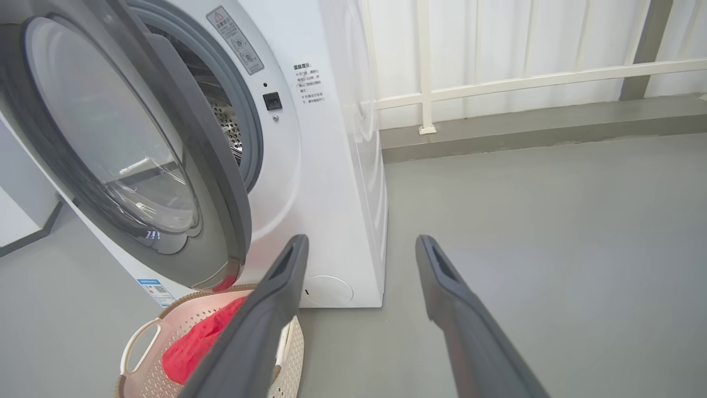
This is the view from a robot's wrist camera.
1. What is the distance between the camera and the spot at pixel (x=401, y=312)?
54.0 centimetres
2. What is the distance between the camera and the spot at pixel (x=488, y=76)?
102.2 centimetres
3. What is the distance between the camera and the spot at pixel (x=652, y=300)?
44.6 centimetres
